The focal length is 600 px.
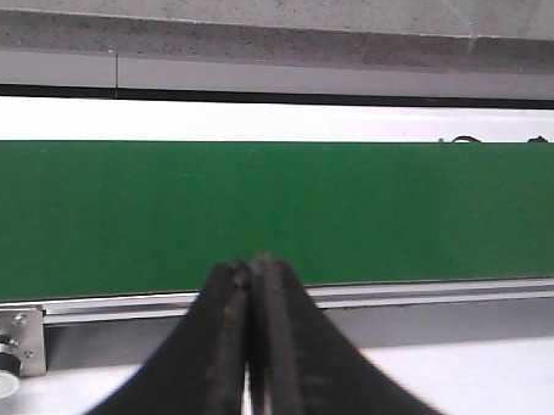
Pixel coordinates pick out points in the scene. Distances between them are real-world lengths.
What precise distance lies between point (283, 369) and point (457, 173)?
0.44 meters

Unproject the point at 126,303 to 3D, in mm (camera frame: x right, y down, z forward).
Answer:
(-90, 57, 357)

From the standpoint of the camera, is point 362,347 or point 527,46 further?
point 527,46

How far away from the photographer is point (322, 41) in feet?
2.00

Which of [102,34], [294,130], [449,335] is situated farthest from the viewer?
[294,130]

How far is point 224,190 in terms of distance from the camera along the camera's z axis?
1.429 ft

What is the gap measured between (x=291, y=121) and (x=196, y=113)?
0.336ft

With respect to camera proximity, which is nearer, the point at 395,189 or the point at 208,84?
the point at 395,189

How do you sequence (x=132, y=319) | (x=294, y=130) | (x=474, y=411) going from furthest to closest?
(x=294, y=130) > (x=474, y=411) > (x=132, y=319)

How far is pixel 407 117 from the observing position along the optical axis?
2.226 feet

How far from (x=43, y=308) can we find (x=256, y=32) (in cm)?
35.8

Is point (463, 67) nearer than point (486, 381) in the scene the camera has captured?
No

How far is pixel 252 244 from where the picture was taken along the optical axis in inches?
15.86

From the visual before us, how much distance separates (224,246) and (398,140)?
312mm

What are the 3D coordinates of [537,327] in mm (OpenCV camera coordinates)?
(200, 92, 483)

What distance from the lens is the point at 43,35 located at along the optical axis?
553mm

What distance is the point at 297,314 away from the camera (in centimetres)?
9.7

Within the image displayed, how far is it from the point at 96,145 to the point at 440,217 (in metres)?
0.26

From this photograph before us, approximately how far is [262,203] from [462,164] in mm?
181

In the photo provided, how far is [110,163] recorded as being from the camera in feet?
1.43

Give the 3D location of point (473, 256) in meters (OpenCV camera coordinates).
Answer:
(0.135, 0.033, 0.426)

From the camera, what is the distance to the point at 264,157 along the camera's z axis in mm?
470

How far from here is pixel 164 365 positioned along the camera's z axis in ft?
0.26
